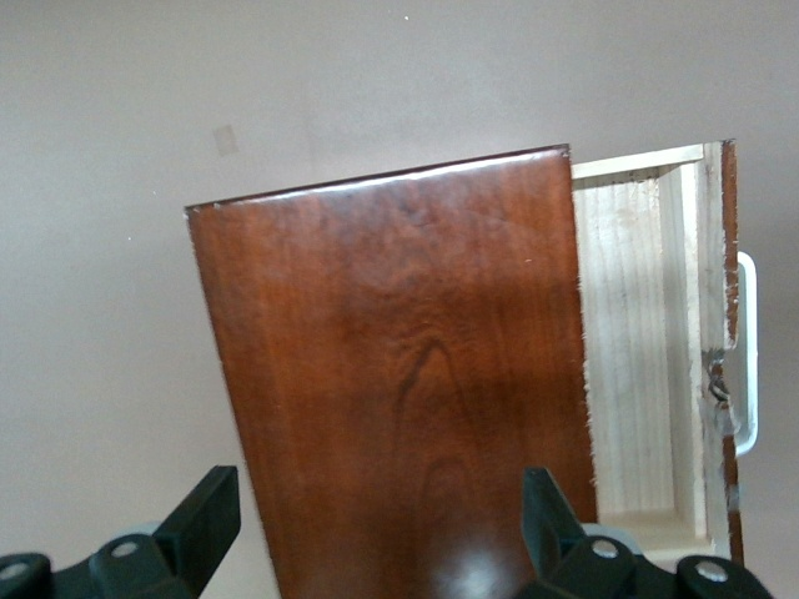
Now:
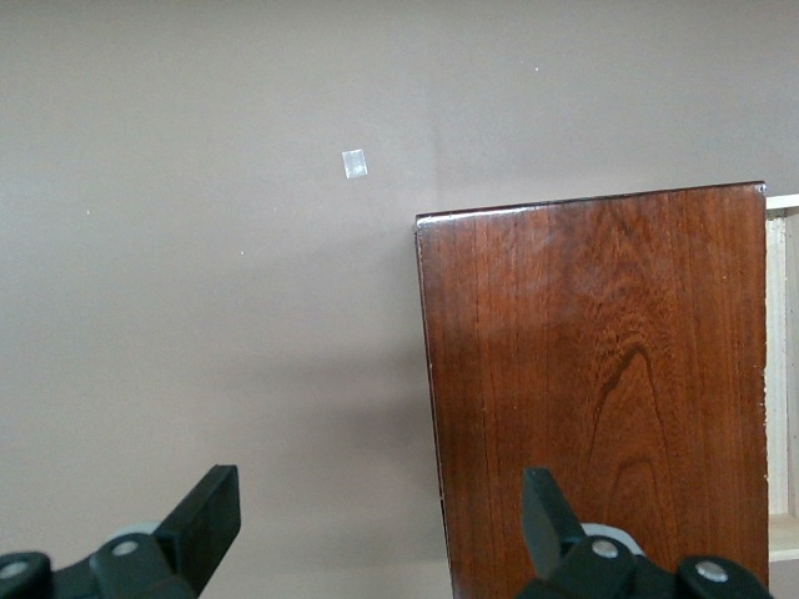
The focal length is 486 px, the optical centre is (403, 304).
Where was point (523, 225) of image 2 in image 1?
[294, 211]
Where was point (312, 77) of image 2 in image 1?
[173, 51]
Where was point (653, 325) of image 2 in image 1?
[450, 316]
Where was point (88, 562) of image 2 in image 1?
on the gripper
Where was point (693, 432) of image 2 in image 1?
[506, 432]
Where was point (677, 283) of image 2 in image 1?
[473, 269]
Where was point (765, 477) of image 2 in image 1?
[593, 480]
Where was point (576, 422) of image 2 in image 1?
[375, 421]
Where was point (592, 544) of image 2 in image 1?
on the gripper
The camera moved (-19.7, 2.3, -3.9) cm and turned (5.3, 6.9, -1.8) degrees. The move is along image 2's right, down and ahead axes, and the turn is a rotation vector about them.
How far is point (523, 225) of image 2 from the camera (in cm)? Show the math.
Same point in image 1: (294, 211)
Lens distortion: small
Without the rotation = (294, 211) rotated by (-5.3, -6.9, 1.8) degrees = (235, 250)
Parallax in x = 235 − 523 = -288 px
Pixels from centre = 235 − 403 = -168 px
Depth = (focal length × move right − pixels from centre × move ahead) ÷ parallax = (486 × (-19.7) − (-168) × (-3.9)) ÷ (-288) = (-9574.2 − 655.2) ÷ (-288) = -10229.4 ÷ (-288) = 35.5 cm
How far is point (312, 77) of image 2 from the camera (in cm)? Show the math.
Same point in image 1: (173, 51)
Lens distortion: small
Without the rotation = (173, 51) rotated by (-5.3, -6.9, 1.8) degrees = (117, 83)
Parallax in x = 117 − 312 = -195 px
Pixels from centre = 117 − 403 = -286 px
Depth = (focal length × move right − pixels from centre × move ahead) ÷ parallax = (486 × (-19.7) − (-286) × (-3.9)) ÷ (-195) = (-9574.2 − 1115.4) ÷ (-195) = -10689.6 ÷ (-195) = 54.8 cm
